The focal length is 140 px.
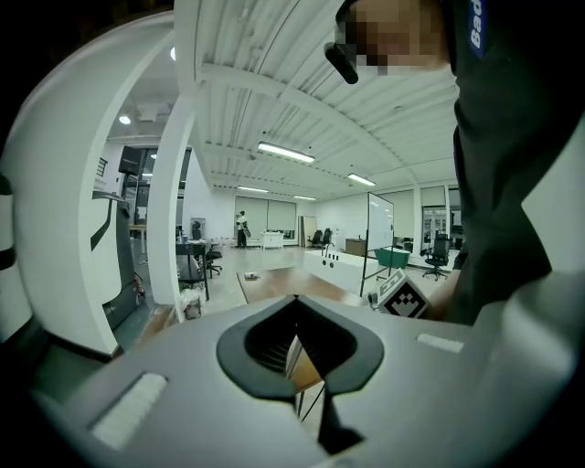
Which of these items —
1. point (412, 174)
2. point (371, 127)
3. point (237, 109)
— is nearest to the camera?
point (237, 109)

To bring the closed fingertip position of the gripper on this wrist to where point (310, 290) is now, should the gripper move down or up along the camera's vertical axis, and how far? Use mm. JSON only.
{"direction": "down", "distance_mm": 353}

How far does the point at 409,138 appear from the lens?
1.882 meters

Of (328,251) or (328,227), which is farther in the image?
(328,227)

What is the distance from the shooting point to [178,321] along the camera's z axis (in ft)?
3.371

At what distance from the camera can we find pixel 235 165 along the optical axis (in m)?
3.723

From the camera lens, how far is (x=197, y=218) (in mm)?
5212

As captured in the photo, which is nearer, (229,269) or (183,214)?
(229,269)

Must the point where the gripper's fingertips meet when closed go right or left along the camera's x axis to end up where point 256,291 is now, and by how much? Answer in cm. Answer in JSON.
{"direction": "left", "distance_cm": 24.5}

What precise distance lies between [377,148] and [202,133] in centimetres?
333.6

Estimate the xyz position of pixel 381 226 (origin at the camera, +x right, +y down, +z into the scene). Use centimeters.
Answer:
(150.0, -4.5, 214.6)

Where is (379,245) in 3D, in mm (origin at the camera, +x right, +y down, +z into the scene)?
(1444, 281, 2111)

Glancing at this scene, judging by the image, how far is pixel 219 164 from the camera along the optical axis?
351.9cm

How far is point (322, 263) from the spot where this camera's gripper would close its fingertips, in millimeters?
2741

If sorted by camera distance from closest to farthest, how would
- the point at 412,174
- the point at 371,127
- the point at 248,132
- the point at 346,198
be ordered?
the point at 371,127
the point at 248,132
the point at 412,174
the point at 346,198

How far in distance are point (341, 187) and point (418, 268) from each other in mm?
3711

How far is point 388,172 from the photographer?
3.253 metres

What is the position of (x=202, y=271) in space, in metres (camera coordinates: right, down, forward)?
(-1.505, 0.708, 1.969)

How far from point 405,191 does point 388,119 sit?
3194 mm

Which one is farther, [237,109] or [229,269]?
[229,269]

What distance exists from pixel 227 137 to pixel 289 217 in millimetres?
3726

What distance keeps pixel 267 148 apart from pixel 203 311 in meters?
2.738

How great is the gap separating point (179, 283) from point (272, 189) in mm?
4189

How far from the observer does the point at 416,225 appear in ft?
11.532

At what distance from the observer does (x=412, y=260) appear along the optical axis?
3455 mm

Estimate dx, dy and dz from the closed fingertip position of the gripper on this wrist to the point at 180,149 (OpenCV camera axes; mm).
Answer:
(-1198, -886, 971)

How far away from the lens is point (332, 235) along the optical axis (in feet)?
17.128
